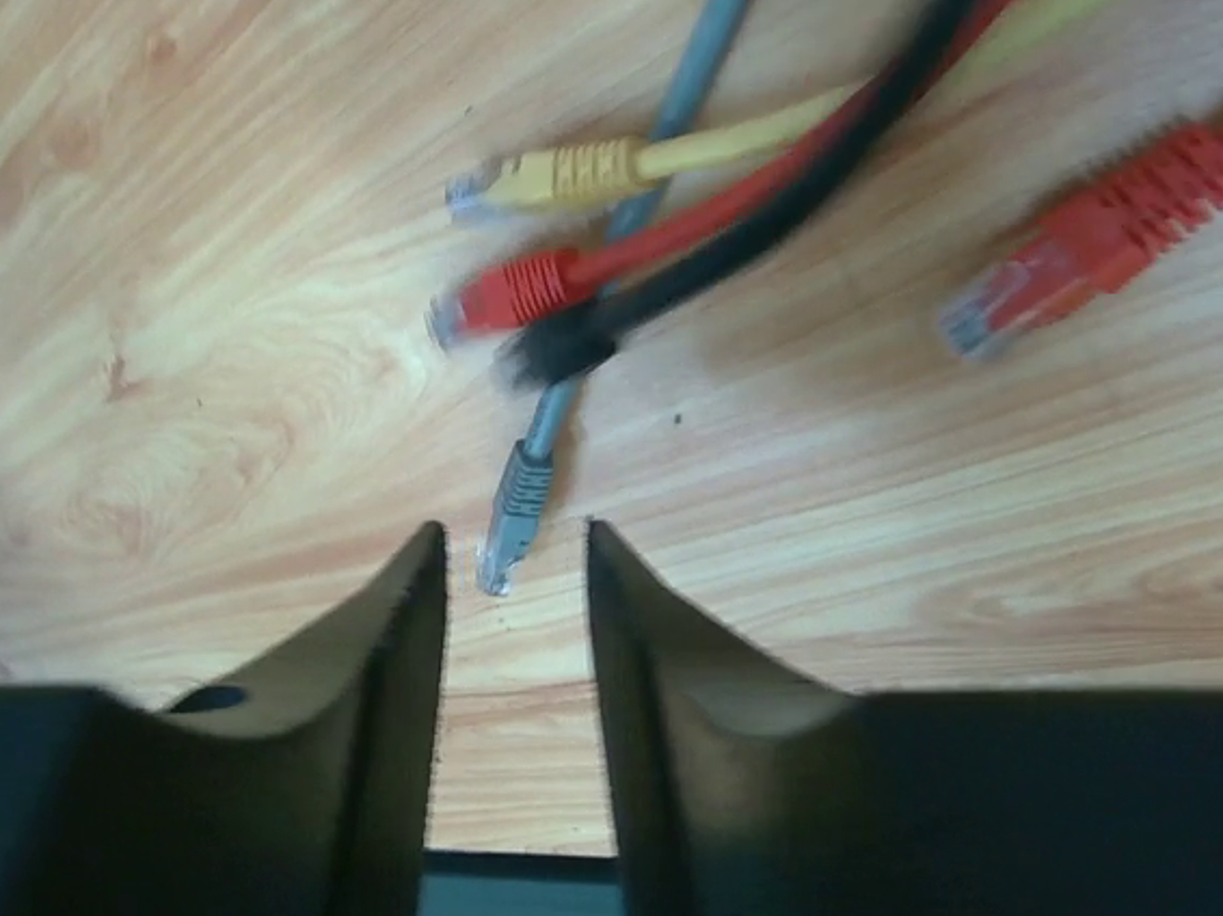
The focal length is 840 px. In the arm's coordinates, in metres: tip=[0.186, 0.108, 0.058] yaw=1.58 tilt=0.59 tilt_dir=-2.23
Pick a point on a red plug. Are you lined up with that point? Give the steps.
Red plug: pixel (1118, 225)
Where the gripper would land: (619, 425)
Gap right in the picture ≈ 0.078 m
Gap up in the picture ≈ 0.058 m
Picture right, in the arm's axes = (cos(yaw), sin(yaw)) = (cos(1.58), sin(1.58)) = (-0.009, 1.000)
Picture up, in the arm's axes = (-sin(yaw), cos(yaw)) = (-1.000, -0.009)
Move = gap right · picture right + gap up · picture up = 0.078 · (-0.009, 1.000) + 0.058 · (-1.000, -0.009) = (-0.059, 0.077) m
Target = tip + move = (0.186, 0.108) + (-0.059, 0.077) = (0.127, 0.185) m
Length of the move = √((-0.059)² + 0.077²) = 0.097 m
Lined up (within 0.02 m)? 0.097 ≥ 0.02, so no
